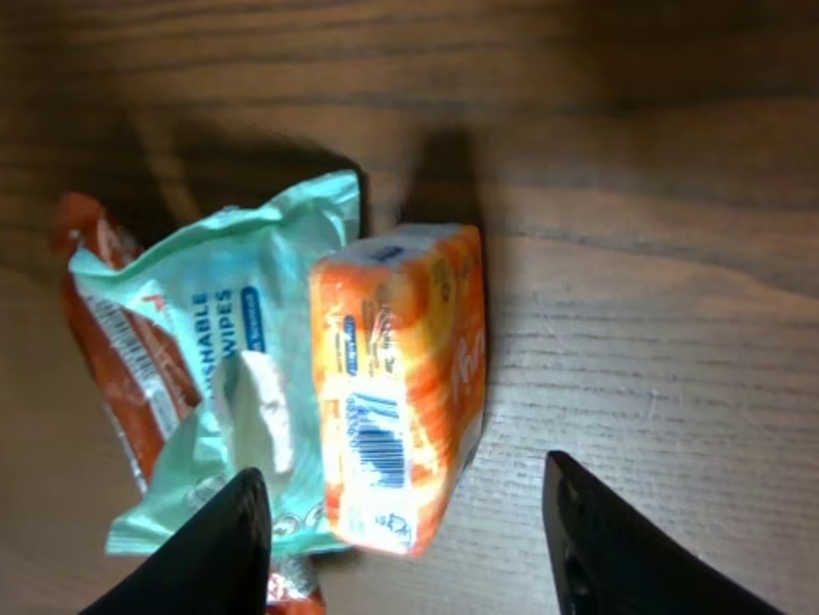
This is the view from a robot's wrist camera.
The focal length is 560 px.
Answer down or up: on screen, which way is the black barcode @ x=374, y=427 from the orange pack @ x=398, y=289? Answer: down
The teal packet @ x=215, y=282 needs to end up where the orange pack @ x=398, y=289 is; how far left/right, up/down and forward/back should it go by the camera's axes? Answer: right: 0.048 m, down: 0.003 m, back: 0.031 m
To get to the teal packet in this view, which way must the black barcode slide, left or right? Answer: left
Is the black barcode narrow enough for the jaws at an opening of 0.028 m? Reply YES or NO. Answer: YES
